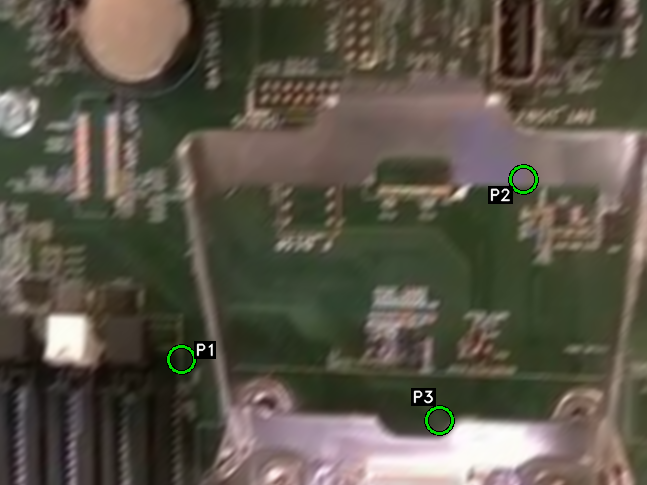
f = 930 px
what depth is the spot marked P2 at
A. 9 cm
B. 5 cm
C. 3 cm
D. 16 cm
D.
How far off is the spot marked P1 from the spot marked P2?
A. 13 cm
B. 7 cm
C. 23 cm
B.
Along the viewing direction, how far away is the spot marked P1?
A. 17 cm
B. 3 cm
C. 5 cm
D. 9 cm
A.
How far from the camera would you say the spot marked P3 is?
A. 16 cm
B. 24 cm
A.
